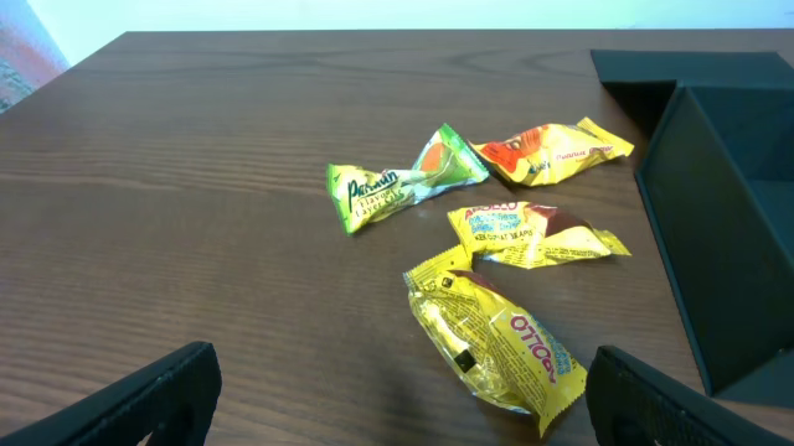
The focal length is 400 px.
(1) How far apart are the fingertips and the green packet seen at 370,193?
Solution: 20.7 centimeters
(2) Aligning with the yellow packet seen at 516,367. Lateral correction? Vertical correction?
Solution: Right: 5.9 centimeters; down: 8.0 centimeters
(3) Say how far the tool tip is from the Apollo packet seen at 525,234.
Solution: 19.1 centimeters
(4) Is the yellow packet seen at 516,367 beyond where the jaws end up after a 13 centimeters advance along their pointing direction? Yes or no?
Solution: No
